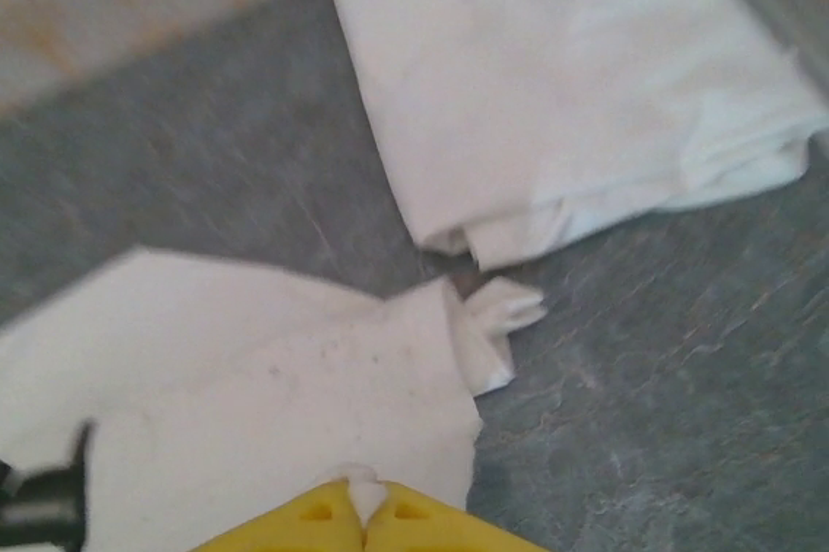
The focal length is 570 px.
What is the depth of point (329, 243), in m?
0.339
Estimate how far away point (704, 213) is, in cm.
30.4
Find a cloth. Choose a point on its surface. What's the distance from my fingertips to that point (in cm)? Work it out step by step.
Where the fingertips would meet: at (370, 510), depth ≈ 9.3 cm
Cloth: at (558, 95), depth ≈ 30.9 cm
Forward = object depth - fingertip depth = 30.9 - 9.3 = 21.6 cm
Right of the fingertips ≈ 10.3 cm
Down from the fingertips ≈ -14.4 cm
Distance = √(forward² + right² + down²) = √(21.6² + 10.3² + (-14.4)²) = 27.9 cm
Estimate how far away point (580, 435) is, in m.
0.281
